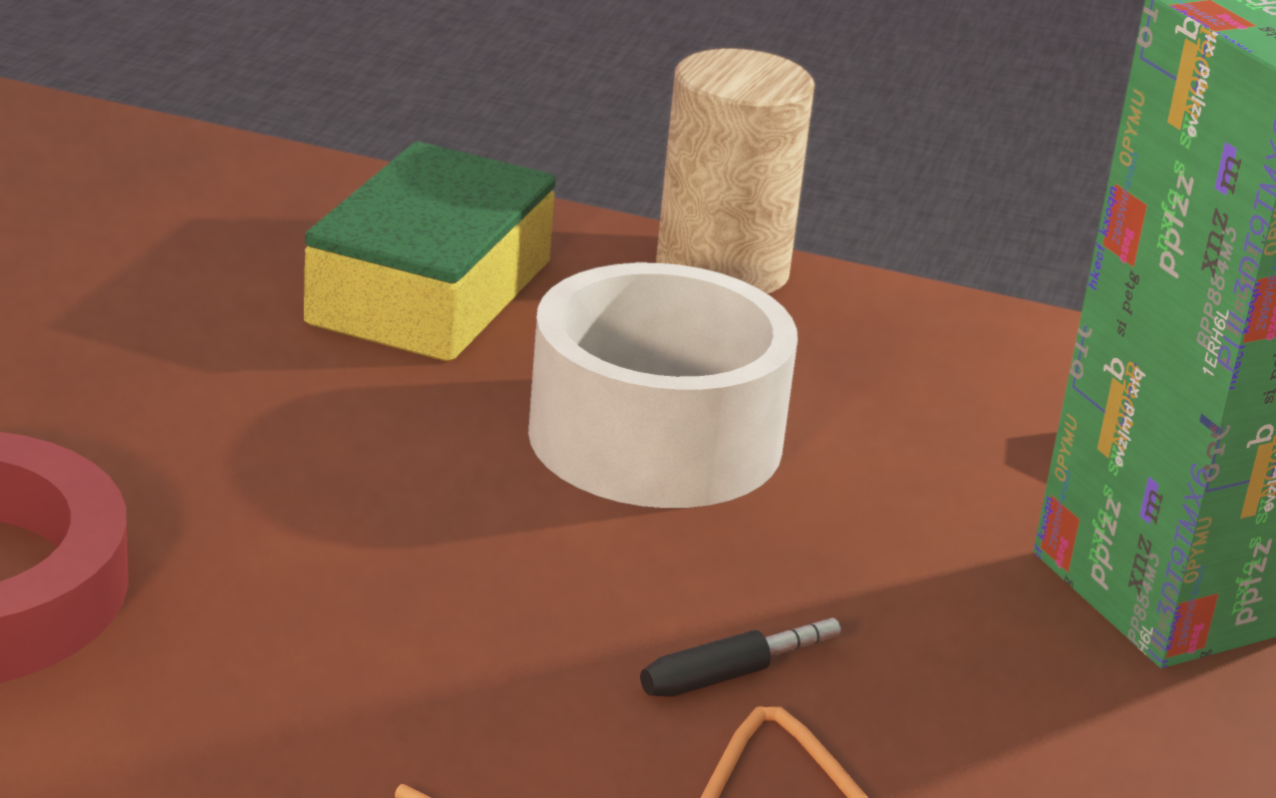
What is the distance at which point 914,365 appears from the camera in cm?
93.4

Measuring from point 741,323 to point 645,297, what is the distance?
0.038 meters

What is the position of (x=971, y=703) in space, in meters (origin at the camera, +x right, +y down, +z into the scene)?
(0.105, 0.096, 0.748)

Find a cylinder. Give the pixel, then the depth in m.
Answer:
[735,165], 0.937 m

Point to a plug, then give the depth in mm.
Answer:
(728,658), 739 mm

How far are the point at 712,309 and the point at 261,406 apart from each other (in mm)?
169

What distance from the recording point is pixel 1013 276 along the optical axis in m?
2.398

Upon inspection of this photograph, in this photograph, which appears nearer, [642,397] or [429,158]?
[642,397]

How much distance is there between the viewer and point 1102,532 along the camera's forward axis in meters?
0.787

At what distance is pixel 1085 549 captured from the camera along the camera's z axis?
2.615 feet

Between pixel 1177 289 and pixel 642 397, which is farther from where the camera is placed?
pixel 642 397

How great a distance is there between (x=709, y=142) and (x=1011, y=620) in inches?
9.75

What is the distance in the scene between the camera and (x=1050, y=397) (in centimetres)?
92.2

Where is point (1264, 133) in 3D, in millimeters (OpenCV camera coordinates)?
(181, -77, 686)

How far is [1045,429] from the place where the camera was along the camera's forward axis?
900 mm

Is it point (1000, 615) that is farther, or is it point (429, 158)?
point (429, 158)

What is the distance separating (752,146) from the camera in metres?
0.933

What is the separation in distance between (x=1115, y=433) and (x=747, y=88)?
0.239 meters

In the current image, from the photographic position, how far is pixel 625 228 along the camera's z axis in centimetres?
101.7
